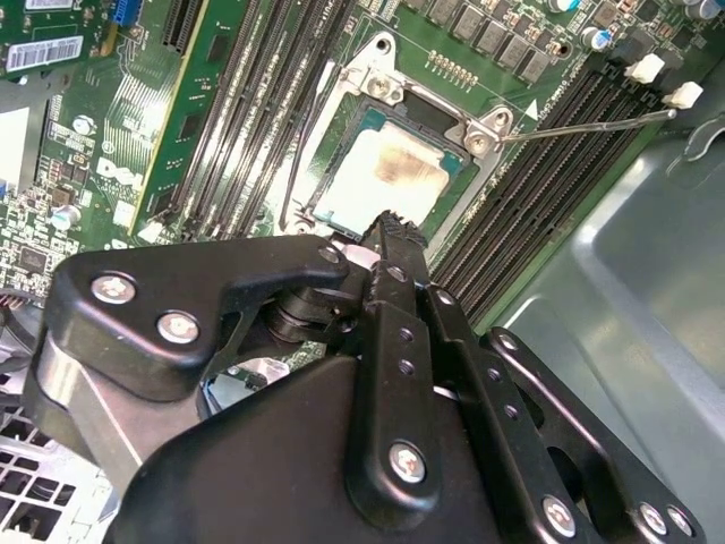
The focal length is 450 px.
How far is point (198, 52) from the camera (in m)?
0.143
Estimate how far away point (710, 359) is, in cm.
13.7
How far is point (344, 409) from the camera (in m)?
0.075
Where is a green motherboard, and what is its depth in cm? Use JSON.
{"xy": [177, 133], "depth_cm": 16.0}
